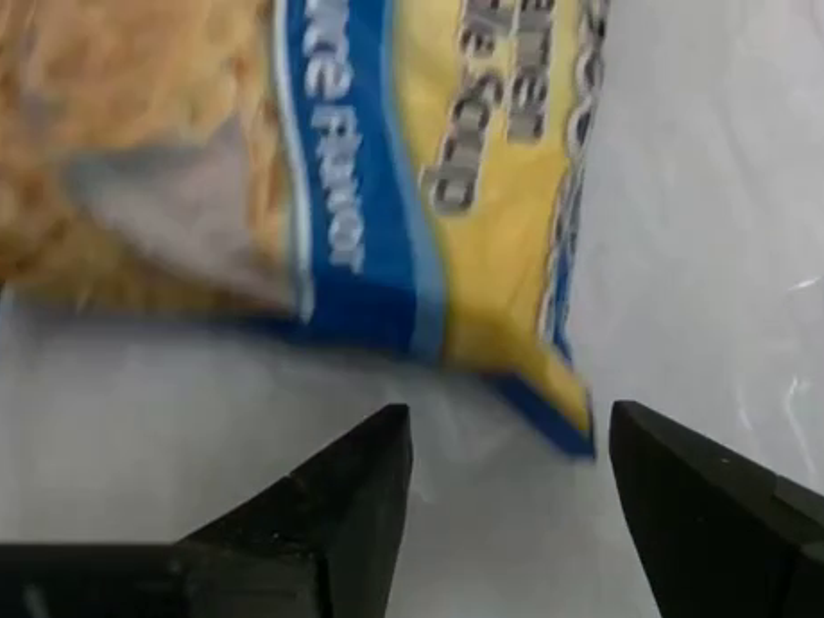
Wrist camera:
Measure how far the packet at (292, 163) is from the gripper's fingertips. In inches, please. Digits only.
2.4
